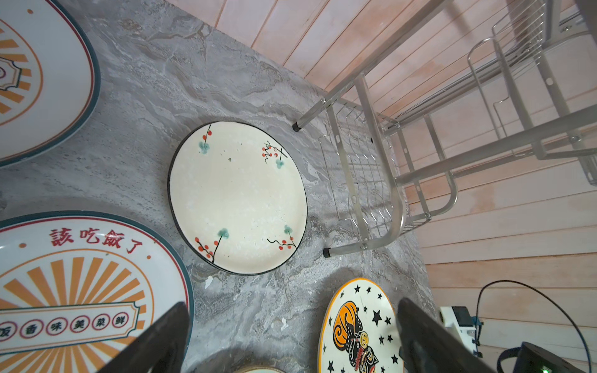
How far forward along the tool axis does the plate seen at (237, 196) sit relative to the gripper's fingertips in centimetres? Roughly is fine.
Answer: around 19 cm
Measure the sideways offset of the plate seen at (237, 196) from the jaws. (in centimetres) Roughly is fine.
Answer: 7 cm to the left
